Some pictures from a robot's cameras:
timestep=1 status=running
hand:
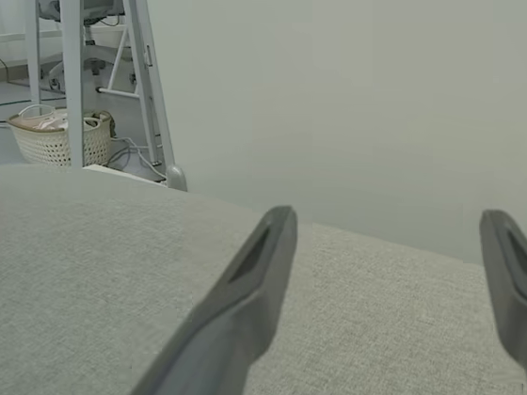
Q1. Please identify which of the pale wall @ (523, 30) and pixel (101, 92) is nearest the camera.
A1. The pale wall @ (523, 30).

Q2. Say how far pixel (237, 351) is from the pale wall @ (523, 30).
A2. 451 mm.

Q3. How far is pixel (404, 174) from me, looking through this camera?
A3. 562 mm.

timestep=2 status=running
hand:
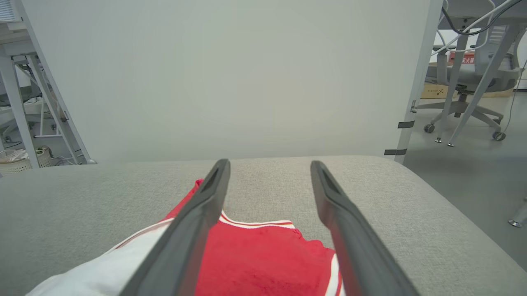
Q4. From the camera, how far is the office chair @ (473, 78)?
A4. 1249 mm.

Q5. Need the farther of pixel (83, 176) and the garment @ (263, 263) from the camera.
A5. Pixel (83, 176).

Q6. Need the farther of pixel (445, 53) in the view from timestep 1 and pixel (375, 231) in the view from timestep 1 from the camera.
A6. Pixel (375, 231) in the view from timestep 1.

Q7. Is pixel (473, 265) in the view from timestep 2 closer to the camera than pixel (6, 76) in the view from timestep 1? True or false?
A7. True.

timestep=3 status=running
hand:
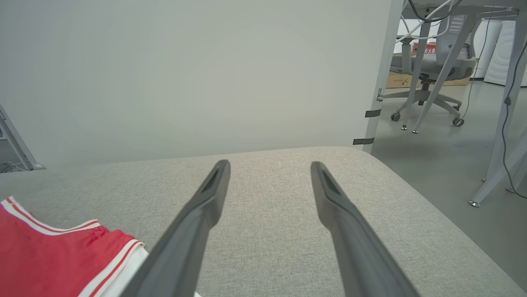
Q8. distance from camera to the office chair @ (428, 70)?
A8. 1380 mm.

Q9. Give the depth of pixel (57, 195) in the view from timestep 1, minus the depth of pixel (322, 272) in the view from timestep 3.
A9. 292 mm.

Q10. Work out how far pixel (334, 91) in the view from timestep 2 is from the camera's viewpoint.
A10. 587 mm.

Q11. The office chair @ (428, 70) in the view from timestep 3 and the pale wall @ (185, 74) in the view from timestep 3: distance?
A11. 1640 mm.

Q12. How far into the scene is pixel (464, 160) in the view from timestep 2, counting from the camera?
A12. 1210 mm.

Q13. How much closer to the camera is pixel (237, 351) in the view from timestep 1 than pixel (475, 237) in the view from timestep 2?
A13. 186 mm.

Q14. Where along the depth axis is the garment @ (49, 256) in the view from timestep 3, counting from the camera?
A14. 218 mm.

